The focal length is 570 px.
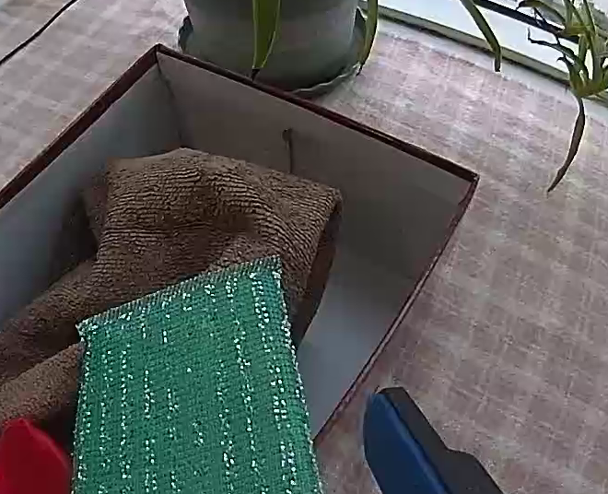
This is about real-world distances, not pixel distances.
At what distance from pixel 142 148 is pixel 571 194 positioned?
0.966 ft

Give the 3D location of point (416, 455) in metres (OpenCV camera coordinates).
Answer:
(0.021, 0.036, 0.095)

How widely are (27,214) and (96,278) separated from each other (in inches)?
2.42

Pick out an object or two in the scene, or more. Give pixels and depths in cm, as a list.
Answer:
- brown fuzzy towel [192, 207]: 23.8 cm
- big open box [386, 189]: 28.2 cm
- checked cloth [579, 336]: 31.9 cm
- green sparkly sponge [197, 438]: 16.9 cm

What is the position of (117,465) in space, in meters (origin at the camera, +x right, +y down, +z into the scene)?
(-0.058, 0.073, 0.170)

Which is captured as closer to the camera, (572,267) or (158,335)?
(158,335)

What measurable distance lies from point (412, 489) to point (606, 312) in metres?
0.292

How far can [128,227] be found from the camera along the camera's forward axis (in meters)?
0.241

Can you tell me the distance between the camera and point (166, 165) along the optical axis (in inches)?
9.82

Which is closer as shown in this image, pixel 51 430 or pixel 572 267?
pixel 51 430

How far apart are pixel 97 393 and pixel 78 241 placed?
12.6 cm

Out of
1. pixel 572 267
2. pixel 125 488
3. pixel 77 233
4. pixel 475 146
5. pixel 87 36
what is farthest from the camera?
pixel 87 36

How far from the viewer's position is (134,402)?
0.183 meters

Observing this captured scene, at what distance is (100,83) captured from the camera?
0.430 meters

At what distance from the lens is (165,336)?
19.6 centimetres

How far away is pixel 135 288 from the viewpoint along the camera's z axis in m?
0.238

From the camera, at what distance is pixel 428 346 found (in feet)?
1.034

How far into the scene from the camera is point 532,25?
1.461 ft
